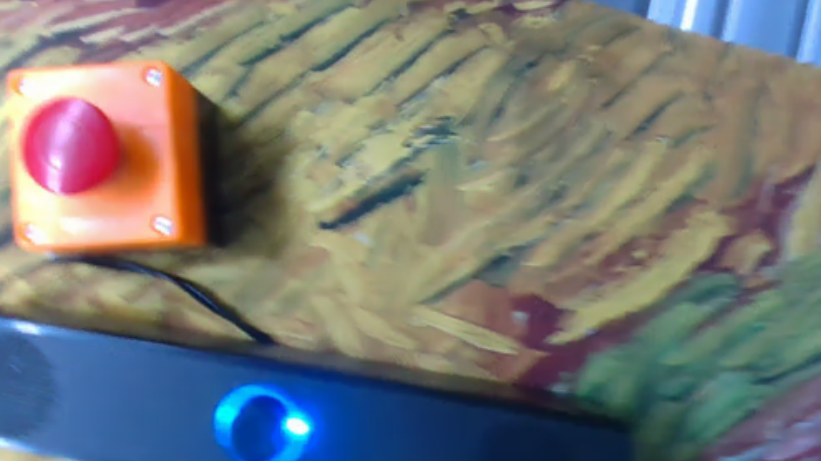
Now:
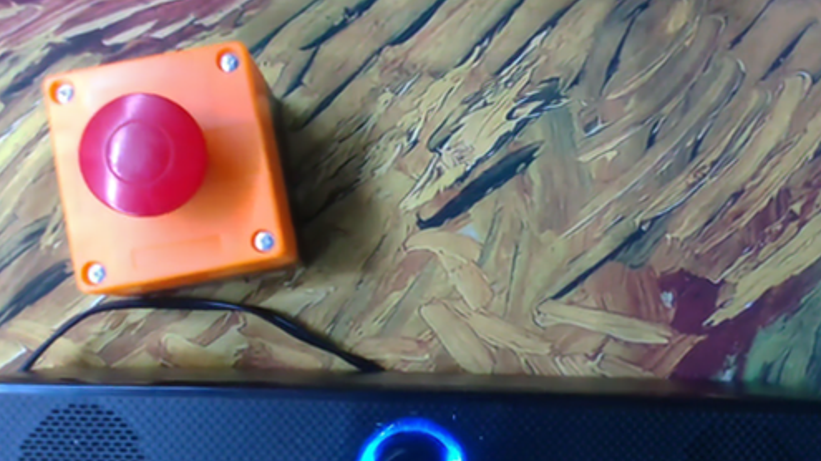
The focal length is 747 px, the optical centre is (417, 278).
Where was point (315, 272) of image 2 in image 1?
[228, 254]
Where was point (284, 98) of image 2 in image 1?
[221, 103]
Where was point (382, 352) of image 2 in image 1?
[276, 328]
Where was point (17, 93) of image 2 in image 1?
[7, 73]
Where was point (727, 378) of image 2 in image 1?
[563, 392]
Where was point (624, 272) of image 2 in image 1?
[484, 289]
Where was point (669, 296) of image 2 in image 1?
[520, 314]
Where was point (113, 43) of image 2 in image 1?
[89, 41]
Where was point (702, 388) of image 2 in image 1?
[515, 395]
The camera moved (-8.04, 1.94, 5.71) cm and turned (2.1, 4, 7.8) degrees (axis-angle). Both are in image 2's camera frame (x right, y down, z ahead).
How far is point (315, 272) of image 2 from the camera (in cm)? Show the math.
In image 1: (228, 254)
Lens distortion: small
With the camera's turn undone = (228, 254) rotated by (-2.1, -4, -7.8) degrees = (172, 311)
Disparity in x = 172 - 315 = -143 px
Pixels from centre = 172 - 417 = -245 px
Depth = (focal length × move right - pixels from centre × move ahead) / disparity = (747 × (-8.04) - (-245) × 5.71) / (-143) = (-6005.88 - (-1398.95)) / (-143) = -4606.93 / (-143) = 32.2 cm
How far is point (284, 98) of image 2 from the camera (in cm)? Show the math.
In image 1: (221, 103)
Lens distortion: small
With the camera's turn undone = (221, 103) rotated by (-2.1, -4, -7.8) degrees = (145, 160)
Disparity in x = 145 - 284 = -139 px
Pixels from centre = 145 - 417 = -272 px
Depth = (focal length × move right - pixels from centre × move ahead) / disparity = (747 × (-8.04) - (-272) × 5.71) / (-139) = (-6005.88 - (-1553.12)) / (-139) = -4452.76 / (-139) = 32.0 cm
